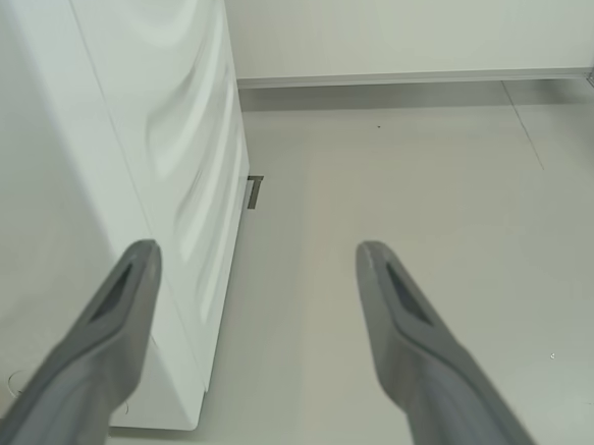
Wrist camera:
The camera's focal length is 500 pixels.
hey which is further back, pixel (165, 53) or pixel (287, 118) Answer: pixel (287, 118)
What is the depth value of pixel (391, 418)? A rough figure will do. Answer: roughly 20 in
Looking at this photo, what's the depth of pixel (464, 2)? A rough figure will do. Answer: roughly 32 in
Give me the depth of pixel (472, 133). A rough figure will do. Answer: roughly 35 in
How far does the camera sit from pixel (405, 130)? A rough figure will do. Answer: roughly 35 in
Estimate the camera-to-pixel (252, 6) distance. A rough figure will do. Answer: roughly 32 in
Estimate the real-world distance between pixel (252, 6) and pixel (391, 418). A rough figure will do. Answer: roughly 25 in
